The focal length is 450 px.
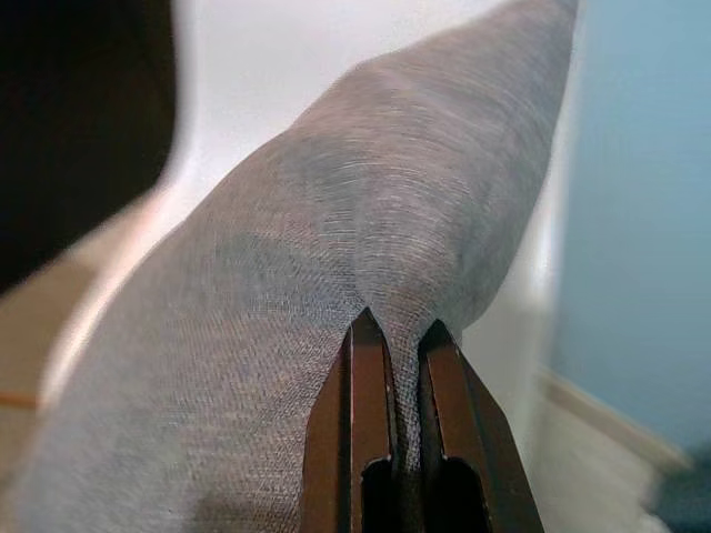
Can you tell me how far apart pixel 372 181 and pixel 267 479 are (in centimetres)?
7.9

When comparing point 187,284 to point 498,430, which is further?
point 187,284

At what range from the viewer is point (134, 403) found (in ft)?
0.405

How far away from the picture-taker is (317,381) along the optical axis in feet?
0.327

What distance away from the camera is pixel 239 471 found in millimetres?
93

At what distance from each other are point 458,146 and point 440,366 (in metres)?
0.085

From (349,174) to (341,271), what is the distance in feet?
0.111

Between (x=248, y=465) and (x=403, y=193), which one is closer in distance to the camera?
(x=248, y=465)

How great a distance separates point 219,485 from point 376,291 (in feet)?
0.172

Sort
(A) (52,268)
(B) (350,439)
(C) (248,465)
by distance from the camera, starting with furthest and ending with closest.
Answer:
(A) (52,268)
(C) (248,465)
(B) (350,439)

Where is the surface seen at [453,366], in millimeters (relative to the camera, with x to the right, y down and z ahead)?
(18, 19, 81)

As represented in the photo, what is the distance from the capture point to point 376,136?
14.3 centimetres

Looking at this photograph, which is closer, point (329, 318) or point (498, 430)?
point (498, 430)

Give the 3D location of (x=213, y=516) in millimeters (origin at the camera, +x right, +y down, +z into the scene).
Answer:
(-29, 52, 91)

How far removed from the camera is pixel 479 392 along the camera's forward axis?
0.077 m

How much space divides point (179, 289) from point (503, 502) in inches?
4.38

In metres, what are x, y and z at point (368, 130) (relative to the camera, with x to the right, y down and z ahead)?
(0.004, -0.042, 0.146)

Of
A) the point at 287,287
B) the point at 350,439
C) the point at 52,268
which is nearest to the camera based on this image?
the point at 350,439

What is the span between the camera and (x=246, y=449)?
9.5 cm

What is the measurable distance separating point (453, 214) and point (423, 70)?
0.310 feet

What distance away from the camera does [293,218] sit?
0.130 meters

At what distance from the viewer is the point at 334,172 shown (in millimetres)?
135

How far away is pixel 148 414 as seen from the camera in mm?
117
